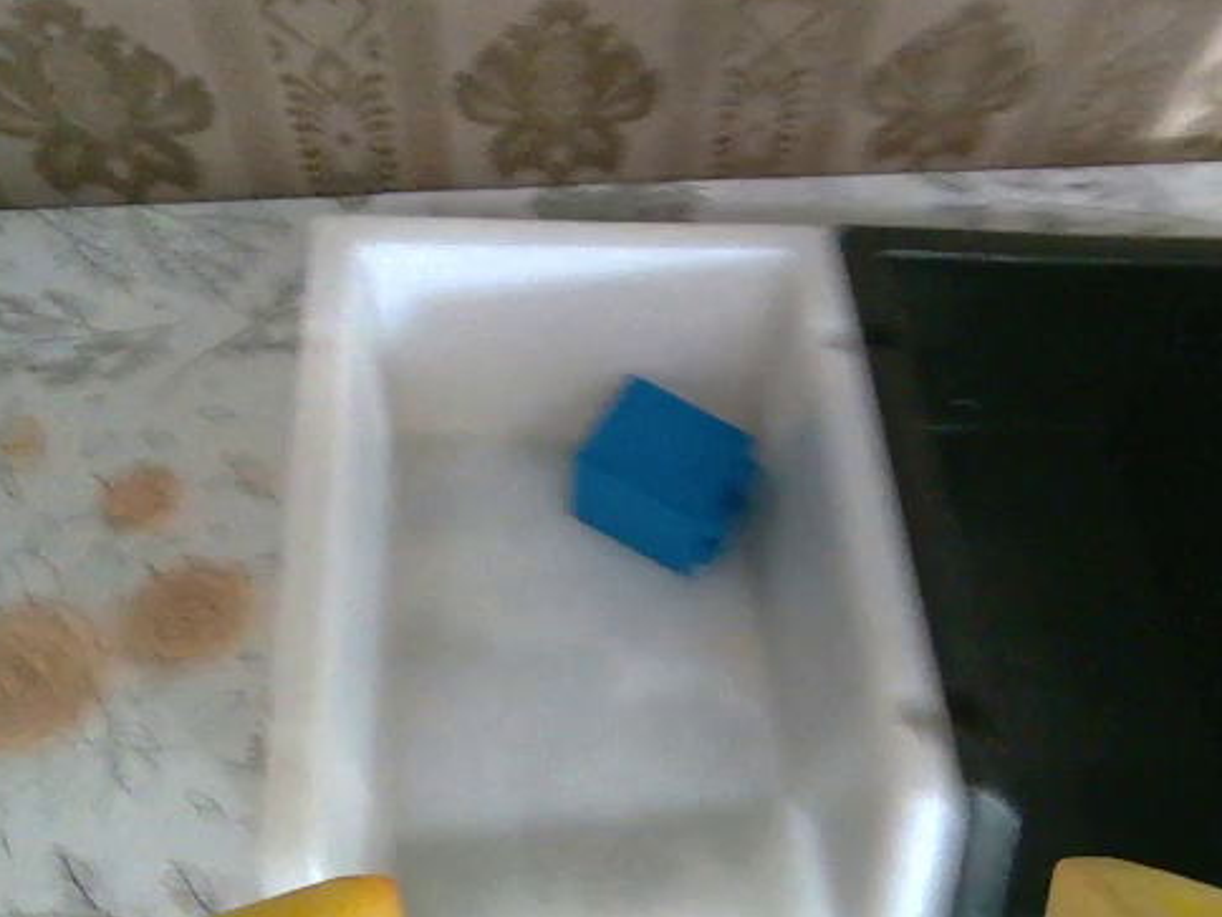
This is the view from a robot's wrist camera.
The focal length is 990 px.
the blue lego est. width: 1.7 inches.
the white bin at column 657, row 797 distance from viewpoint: 9.8 inches.
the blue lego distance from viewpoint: 10.0 inches.
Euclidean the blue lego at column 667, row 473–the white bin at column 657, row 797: 3.2 inches.
